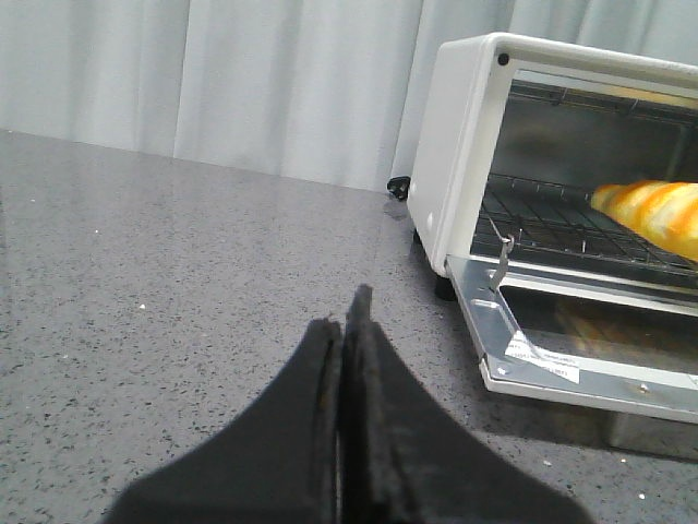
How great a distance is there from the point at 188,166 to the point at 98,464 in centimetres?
57.6

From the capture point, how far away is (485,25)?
711 mm

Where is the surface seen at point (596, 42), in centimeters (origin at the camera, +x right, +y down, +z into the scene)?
(32.1, -25.5, 70.5)

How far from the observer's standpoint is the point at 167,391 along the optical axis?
10.59 inches

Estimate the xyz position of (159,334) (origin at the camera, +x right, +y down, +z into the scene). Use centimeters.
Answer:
(-11.3, 5.7, 31.9)

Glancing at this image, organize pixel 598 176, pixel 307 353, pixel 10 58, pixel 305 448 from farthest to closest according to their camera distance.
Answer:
1. pixel 10 58
2. pixel 598 176
3. pixel 307 353
4. pixel 305 448

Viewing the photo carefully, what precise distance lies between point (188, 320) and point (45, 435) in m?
0.119

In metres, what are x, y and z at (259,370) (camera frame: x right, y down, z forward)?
(-0.051, 0.074, 0.299)

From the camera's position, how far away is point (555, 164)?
0.576 meters

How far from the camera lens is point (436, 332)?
1.247ft

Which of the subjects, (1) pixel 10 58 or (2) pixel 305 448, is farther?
(1) pixel 10 58

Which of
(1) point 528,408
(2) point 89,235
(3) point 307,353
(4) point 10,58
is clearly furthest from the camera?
(4) point 10,58

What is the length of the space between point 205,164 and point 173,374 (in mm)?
541

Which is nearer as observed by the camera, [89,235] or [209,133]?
[89,235]

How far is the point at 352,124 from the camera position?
761 mm

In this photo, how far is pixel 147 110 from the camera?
0.749 meters

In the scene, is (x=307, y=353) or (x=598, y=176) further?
(x=598, y=176)

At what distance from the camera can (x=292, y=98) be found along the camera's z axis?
29.46 inches

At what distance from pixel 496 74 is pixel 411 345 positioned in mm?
191

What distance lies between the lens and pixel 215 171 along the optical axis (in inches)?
29.30

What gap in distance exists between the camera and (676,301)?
402 mm

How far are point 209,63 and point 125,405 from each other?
576 millimetres

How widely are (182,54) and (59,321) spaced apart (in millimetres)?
508
